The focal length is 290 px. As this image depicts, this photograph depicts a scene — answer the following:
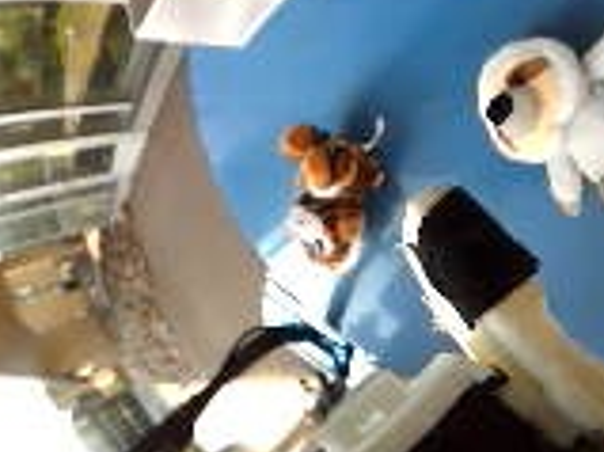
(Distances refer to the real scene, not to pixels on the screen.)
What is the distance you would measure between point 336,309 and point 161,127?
2.49m

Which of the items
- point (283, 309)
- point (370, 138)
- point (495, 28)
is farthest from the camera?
point (283, 309)

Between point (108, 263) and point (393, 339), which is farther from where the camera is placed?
point (108, 263)

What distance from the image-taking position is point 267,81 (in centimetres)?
36.5

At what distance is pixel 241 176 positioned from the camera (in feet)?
1.58

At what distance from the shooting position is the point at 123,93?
2.09m

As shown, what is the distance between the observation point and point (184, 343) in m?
3.96

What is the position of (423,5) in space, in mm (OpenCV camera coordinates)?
(107, -198, 196)

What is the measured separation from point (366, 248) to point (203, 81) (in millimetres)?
404

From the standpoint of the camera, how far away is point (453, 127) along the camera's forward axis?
0.23 m

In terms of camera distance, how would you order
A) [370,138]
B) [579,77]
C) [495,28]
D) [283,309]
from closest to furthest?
[579,77]
[495,28]
[370,138]
[283,309]

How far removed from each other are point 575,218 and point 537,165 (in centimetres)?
6.1

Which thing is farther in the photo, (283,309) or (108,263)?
(108,263)

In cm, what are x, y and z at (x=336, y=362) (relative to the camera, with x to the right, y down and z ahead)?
(5.7, 26.7, 55.2)

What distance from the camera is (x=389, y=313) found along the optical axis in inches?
14.63

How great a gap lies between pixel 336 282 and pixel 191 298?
294.2 centimetres

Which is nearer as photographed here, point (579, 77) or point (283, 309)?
point (579, 77)

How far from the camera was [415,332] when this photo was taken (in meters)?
0.35

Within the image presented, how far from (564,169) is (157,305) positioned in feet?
15.81

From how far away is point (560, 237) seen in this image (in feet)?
0.65

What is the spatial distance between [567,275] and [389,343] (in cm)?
25.1

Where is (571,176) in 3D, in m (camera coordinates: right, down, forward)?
(0.198, -0.024, 0.155)

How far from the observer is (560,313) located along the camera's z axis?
8.65 inches
